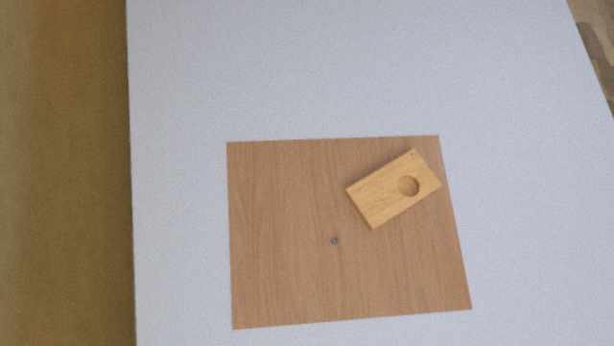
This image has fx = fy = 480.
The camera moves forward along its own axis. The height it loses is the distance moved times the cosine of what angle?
21 deg
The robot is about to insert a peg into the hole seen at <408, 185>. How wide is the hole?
4.7 cm
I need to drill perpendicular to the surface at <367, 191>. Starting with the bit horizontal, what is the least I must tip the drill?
90 deg
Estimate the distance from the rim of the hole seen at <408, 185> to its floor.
1.7 cm
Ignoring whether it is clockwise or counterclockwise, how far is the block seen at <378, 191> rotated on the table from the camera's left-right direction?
33 deg
